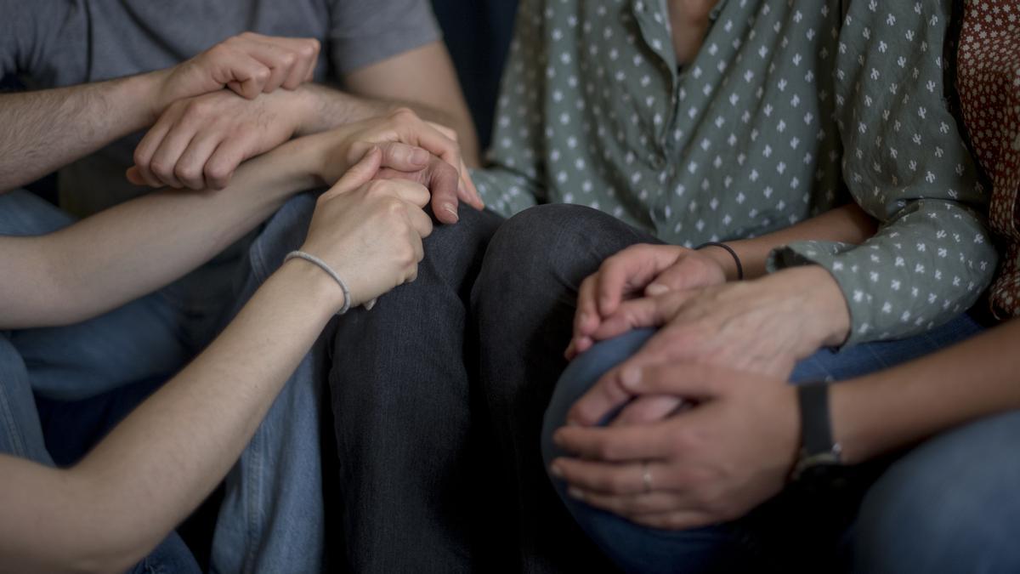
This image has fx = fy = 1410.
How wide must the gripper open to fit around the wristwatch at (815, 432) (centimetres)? Approx. 1.9 cm.
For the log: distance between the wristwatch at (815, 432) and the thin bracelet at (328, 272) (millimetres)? Approx. 369 mm.
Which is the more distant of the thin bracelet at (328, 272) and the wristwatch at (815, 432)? The thin bracelet.
